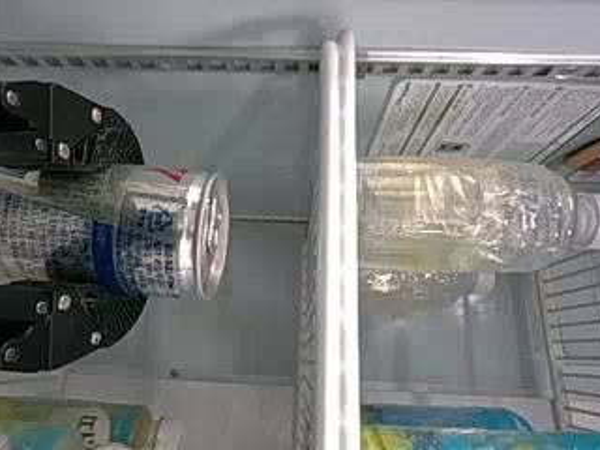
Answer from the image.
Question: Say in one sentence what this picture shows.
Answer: A black gripper holds a silver and blue drink can beside a white wire rack, with clear plastic bottles on the other side.

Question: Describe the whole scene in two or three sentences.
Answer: The view appears sideways, inside a pale space that looks like a fridge or display cabinet with white wire shelving. On the left, two black gripper fingers hold a metal drink can, and on the right of the rack lie clear bottles in front of a printed panel. More colourful containers are partly visible along the bottom edge.

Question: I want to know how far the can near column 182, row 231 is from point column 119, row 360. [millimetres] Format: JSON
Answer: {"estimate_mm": 413}

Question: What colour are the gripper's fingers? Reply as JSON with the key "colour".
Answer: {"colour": "black"}

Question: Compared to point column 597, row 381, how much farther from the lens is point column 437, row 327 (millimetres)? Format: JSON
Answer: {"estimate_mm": 82}

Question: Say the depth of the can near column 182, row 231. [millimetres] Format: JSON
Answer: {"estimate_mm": 141}

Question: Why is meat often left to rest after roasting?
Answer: Resting lets the juices settle back through the meat, so less runs out when it is carved.

